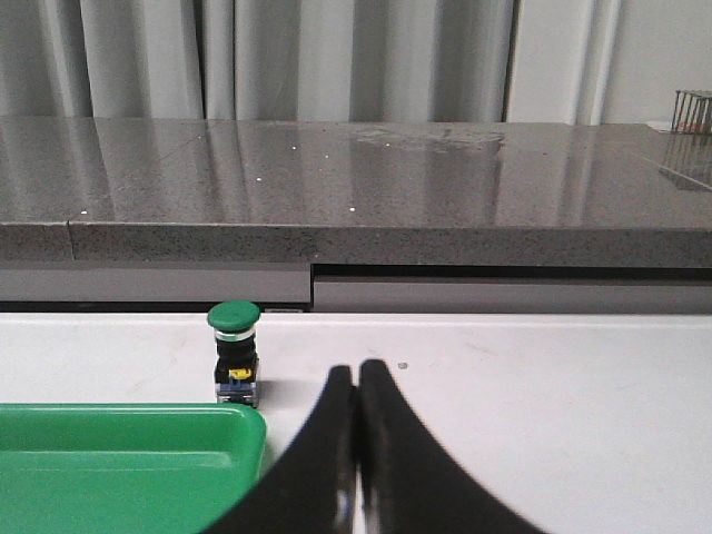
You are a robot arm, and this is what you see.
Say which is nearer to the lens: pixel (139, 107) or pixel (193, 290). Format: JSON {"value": "pixel (193, 290)"}
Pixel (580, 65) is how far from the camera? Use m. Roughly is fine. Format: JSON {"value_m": 1.05}
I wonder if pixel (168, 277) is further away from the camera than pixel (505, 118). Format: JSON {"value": false}
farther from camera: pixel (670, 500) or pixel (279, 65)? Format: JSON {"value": "pixel (279, 65)"}
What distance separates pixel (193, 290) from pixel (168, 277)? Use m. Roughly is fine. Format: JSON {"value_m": 0.03}
